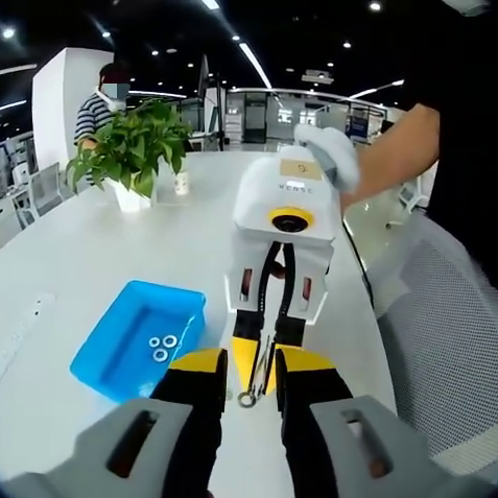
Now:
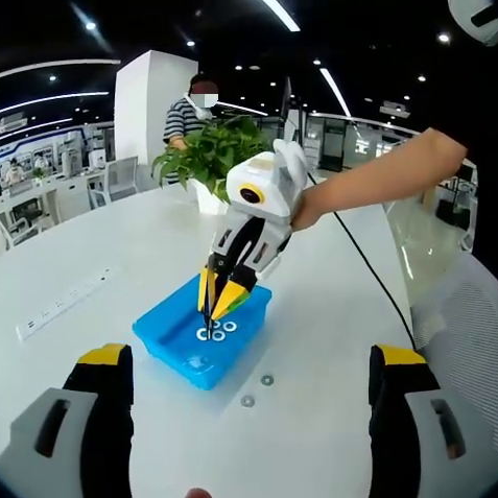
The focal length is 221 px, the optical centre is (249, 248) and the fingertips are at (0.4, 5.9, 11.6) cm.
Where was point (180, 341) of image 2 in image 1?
[122, 371]
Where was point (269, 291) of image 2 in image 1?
[202, 294]
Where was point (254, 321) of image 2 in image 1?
[193, 329]
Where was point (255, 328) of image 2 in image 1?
[196, 337]
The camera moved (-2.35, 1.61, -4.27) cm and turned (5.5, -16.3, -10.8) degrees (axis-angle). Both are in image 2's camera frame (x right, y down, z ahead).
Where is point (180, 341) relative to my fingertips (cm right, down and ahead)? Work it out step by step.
In image 1: (122, 371)
Lens distortion: too large to triangulate
Depth by eye ≈ 28.1 cm
Right of the camera ≈ -9.8 cm
Down from the camera ≈ 13.2 cm
Offset = (right, down, depth) - fingertips = (-9.8, 13.2, 28.1) - (0.4, 5.9, 11.6) = (-10.2, 7.3, 16.5) cm
Between the fingers? no
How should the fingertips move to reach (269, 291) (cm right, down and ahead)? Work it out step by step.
In image 1: (202, 294)
Lens distortion: small
Without the rotation = (202, 294) rotated by (-5.5, 16.3, 10.8) degrees = (255, 311)
Parallax in y = 311 - 291 = 20 px
Pixels from centre = 311 - 248 = 63 px
Depth = (focal length · move down - pixels from centre · move ahead) / parallax = (221 · 1.61 - 63 · (-4.27)) / 20 = (355.81 - (-269.01)) / 20 = 624.82 / 20 = 31.2 cm
Right of the camera ≈ 3.0 cm
Down from the camera ≈ 6.2 cm
Offset = (right, down, depth) - fingertips = (3.0, 6.2, 31.2) - (0.4, 5.9, 11.6) = (2.6, 0.3, 19.6) cm
Between the fingers? no
